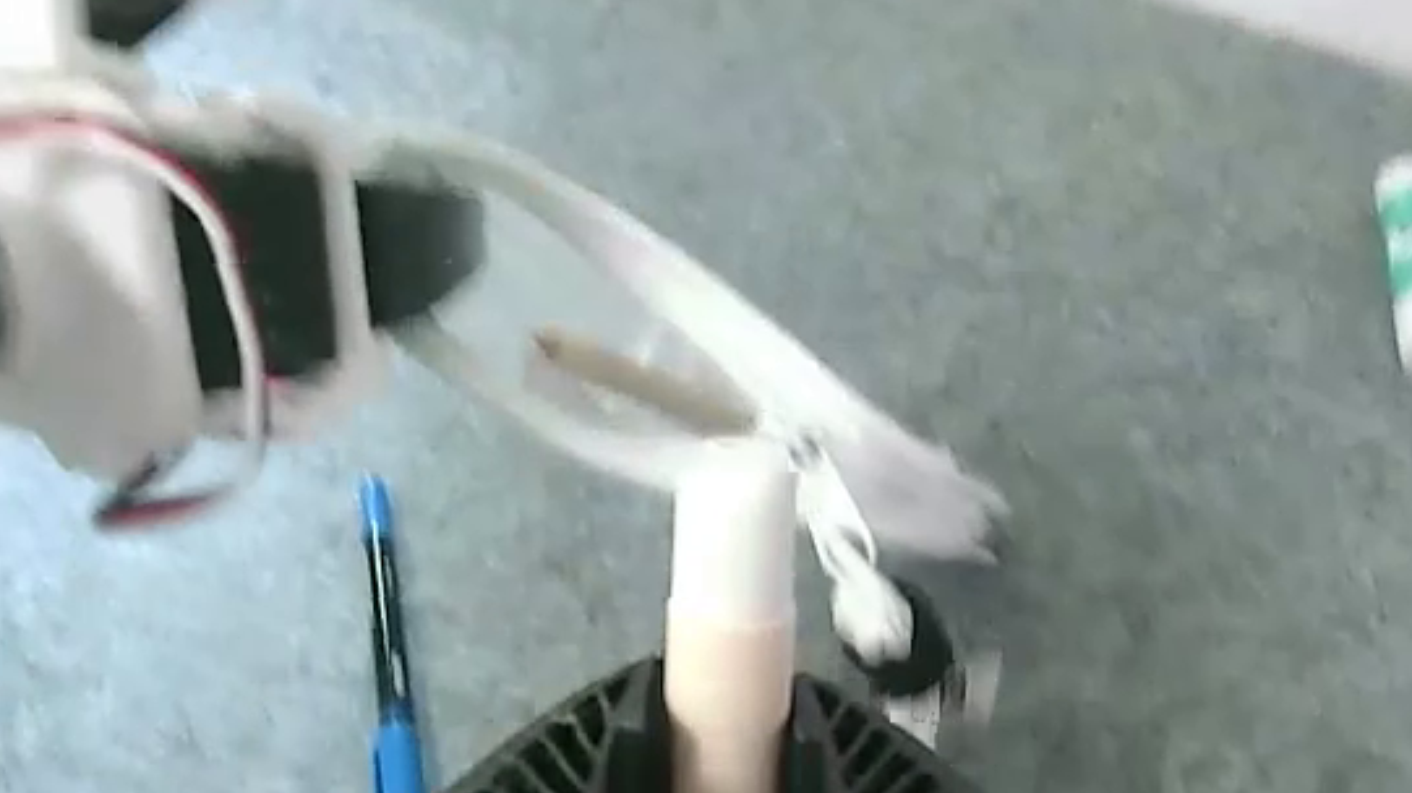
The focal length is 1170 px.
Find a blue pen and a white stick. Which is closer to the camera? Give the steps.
Blue pen: pixel (400, 776), depth ≈ 39.8 cm
White stick: pixel (729, 650), depth ≈ 12.6 cm
Depths: 12.6 < 39.8
Answer: white stick
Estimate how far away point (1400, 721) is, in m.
0.37
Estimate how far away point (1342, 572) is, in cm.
39.8
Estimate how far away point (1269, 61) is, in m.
0.54
